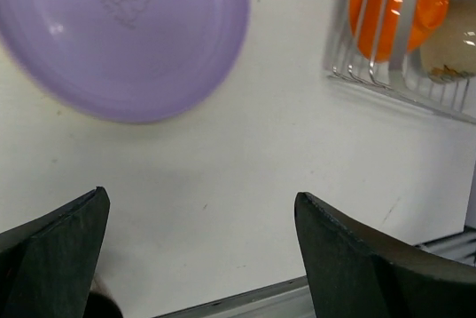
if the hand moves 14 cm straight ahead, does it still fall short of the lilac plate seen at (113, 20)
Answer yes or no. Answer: Yes
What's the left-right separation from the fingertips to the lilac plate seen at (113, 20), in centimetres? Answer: For the lilac plate seen at (113, 20): 7.5 cm to the left.
